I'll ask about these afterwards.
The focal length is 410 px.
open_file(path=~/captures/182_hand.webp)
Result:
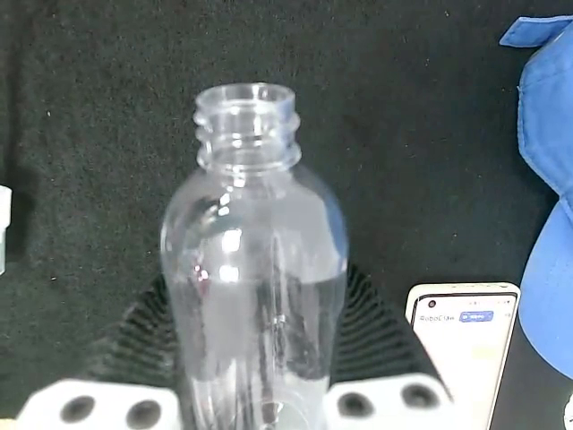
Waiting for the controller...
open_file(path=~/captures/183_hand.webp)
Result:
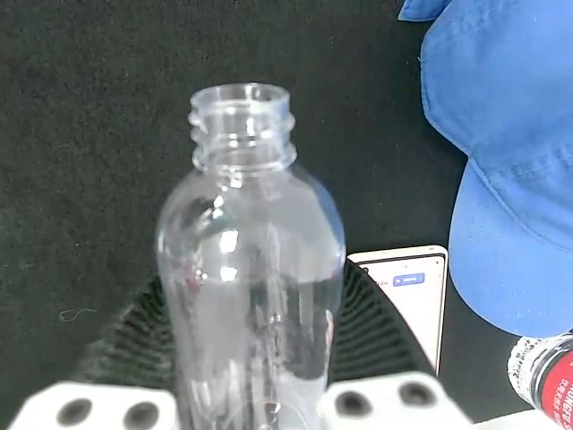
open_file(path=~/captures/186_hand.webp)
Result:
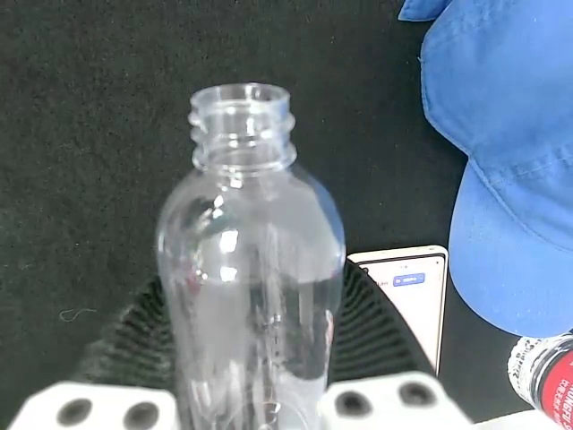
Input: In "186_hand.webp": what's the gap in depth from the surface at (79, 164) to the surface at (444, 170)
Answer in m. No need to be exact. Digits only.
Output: 0.05
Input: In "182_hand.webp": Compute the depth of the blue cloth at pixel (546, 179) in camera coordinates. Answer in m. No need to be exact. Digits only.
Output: 0.22
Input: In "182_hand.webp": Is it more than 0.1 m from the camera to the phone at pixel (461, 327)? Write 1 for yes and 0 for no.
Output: 1
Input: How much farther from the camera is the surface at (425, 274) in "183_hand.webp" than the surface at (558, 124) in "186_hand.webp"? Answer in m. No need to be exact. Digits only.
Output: 0.08
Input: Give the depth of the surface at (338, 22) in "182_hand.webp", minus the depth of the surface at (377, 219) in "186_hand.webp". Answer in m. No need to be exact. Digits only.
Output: -0.05
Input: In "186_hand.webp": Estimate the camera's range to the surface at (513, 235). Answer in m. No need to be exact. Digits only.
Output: 0.25
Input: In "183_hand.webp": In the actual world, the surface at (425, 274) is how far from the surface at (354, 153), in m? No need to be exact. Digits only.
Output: 0.09
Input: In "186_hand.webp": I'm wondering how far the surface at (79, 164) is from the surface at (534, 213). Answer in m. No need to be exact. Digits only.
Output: 0.24
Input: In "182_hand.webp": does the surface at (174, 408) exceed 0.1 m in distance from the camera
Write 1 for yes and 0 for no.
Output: 0
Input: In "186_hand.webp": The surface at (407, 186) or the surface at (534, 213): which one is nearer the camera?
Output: surface at (534, 213)
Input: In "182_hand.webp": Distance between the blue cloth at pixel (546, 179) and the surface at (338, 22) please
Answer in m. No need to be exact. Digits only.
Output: 0.14
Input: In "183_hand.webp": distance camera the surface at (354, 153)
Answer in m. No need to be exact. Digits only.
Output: 0.24
